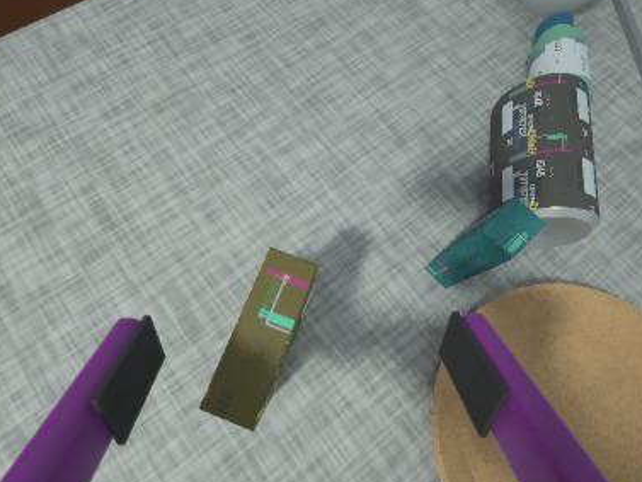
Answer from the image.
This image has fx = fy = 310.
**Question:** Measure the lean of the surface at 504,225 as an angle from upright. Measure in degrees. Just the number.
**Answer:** 89

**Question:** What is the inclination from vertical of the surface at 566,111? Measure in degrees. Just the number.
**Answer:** 84

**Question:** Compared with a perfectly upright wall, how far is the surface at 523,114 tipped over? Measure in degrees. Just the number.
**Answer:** 38

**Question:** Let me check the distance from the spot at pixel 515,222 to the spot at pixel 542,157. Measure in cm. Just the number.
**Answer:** 7.8

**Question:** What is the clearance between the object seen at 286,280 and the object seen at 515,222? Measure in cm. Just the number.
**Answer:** 10.1

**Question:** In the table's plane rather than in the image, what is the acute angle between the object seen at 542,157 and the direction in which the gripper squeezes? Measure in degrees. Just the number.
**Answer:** 80

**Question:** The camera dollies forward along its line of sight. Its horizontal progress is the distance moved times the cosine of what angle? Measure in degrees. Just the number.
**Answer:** 69

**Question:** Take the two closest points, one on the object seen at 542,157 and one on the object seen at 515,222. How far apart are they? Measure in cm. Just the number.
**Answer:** 1.9

